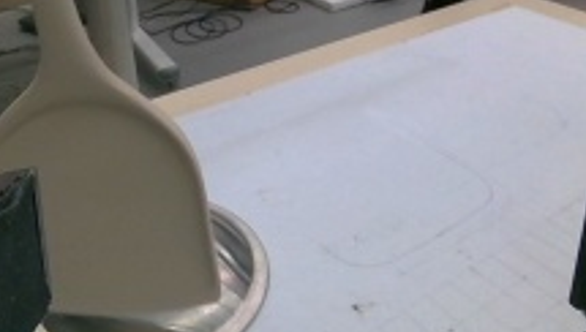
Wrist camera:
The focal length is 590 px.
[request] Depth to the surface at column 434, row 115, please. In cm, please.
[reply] 52.2 centimeters
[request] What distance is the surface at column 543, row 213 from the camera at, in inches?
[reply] 16.4 inches
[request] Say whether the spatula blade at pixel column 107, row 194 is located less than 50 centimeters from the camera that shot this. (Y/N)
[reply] Y
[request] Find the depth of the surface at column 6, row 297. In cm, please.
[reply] 7.4 centimeters
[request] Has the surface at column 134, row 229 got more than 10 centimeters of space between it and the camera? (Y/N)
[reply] Y
